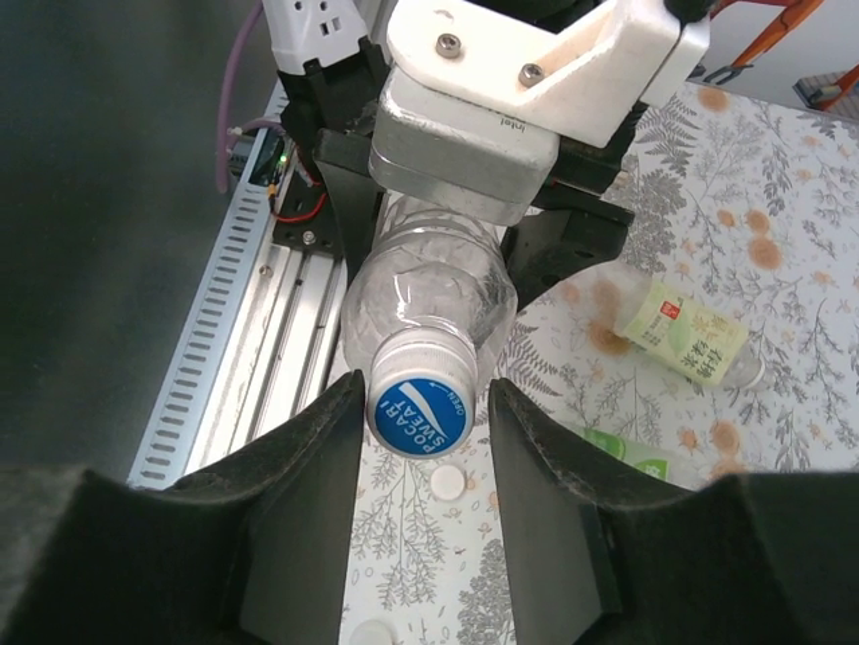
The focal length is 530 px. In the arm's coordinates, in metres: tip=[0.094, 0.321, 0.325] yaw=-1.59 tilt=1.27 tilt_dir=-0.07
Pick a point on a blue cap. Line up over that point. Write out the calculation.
Blue cap: at (420, 414)
Spot straight below the gripper: (425, 388)
Gap right in the picture ~ -0.002 m
Gap up in the picture ~ -0.008 m
Picture right, in the arm's axes = (cos(yaw), sin(yaw)) = (cos(-1.59), sin(-1.59)) = (-0.019, -1.000)
Picture up, in the arm's axes = (-sin(yaw), cos(yaw)) = (1.000, -0.019)
Move = gap right * picture right + gap up * picture up = -0.002 * (-0.019, -1.000) + (-0.008) * (1.000, -0.019) = (-0.008, 0.002) m
New position = tip + move = (0.094, 0.321) + (-0.008, 0.002) = (0.086, 0.323) m
Distance to move = sqrt((-0.008)**2 + 0.002**2) = 0.008 m
Lined up before moving (within 0.02 m)? 0.008 < 0.02, so yes
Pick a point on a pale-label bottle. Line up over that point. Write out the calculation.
Pale-label bottle: at (685, 333)
Spot straight below the gripper: (425, 388)
Gap right in the picture ~ 0.269 m
Gap up in the picture ~ 0.131 m
Picture right, in the arm's axes = (cos(yaw), sin(yaw)) = (cos(-1.59), sin(-1.59)) = (-0.019, -1.000)
Picture up, in the arm's axes = (-sin(yaw), cos(yaw)) = (1.000, -0.019)
Move = gap right * picture right + gap up * picture up = 0.269 * (-0.019, -1.000) + 0.131 * (1.000, -0.019) = (0.126, -0.271) m
New position = tip + move = (0.094, 0.321) + (0.126, -0.271) = (0.220, 0.050) m
Distance to move = sqrt(0.126**2 + (-0.271)**2) = 0.299 m
Lined up before moving (within 0.02 m)? 0.299 >= 0.02, so no
